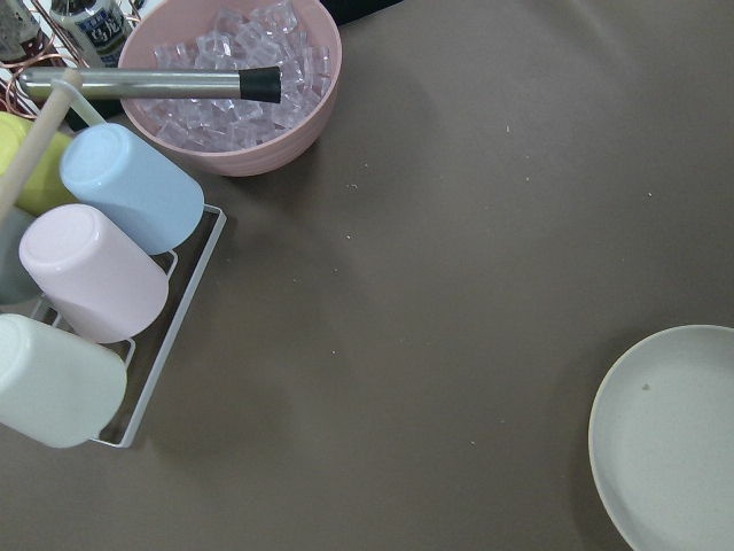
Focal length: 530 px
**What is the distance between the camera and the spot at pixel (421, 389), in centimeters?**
45.4 cm.

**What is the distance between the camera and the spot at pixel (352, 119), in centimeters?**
55.1 cm.

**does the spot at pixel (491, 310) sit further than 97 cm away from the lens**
Nope.

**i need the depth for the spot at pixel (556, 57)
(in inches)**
22.2 in.

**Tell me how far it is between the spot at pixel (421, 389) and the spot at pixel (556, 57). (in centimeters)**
37.8 cm.

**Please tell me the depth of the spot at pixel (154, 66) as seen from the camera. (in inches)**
19.9 in.

